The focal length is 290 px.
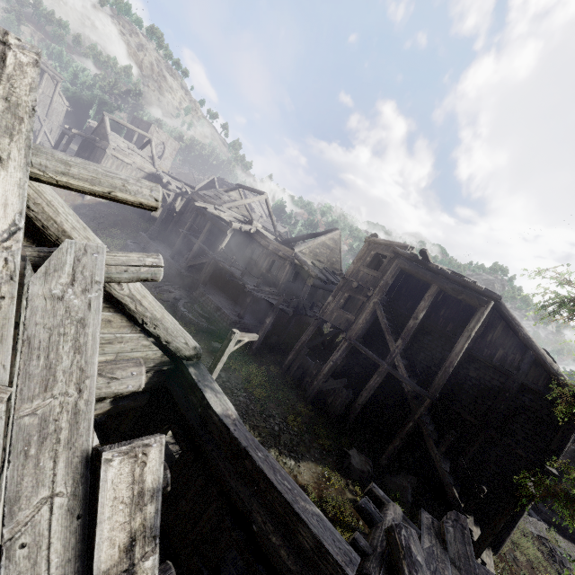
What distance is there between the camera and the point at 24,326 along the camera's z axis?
1608 mm

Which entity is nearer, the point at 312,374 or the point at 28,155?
the point at 28,155

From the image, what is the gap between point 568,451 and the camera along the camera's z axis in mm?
19906

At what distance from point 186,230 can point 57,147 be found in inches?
910

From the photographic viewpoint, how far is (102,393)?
6.26 feet

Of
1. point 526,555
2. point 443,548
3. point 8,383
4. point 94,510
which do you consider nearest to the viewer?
point 8,383

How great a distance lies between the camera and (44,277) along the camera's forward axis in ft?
5.57

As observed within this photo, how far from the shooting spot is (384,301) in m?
16.5

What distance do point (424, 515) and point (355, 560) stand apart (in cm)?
329

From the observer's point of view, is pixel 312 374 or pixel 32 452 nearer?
pixel 32 452

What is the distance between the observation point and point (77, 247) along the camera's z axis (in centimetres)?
184

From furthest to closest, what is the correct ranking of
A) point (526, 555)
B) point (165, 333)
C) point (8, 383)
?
point (526, 555) > point (165, 333) > point (8, 383)

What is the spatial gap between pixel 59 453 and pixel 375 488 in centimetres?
596

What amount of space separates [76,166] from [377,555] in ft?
18.5

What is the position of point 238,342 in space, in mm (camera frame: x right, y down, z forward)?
(-1800, 2031, 10570)

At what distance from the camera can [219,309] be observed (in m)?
18.7

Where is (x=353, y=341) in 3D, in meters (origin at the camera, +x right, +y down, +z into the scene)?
(3.60, 2.97, 15.69)

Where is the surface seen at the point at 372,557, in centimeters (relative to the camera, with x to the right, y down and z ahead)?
(115, 366, 390)

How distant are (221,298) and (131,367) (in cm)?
1939

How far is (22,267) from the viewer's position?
168 cm

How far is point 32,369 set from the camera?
161 cm

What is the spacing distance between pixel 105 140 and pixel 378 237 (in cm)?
3022
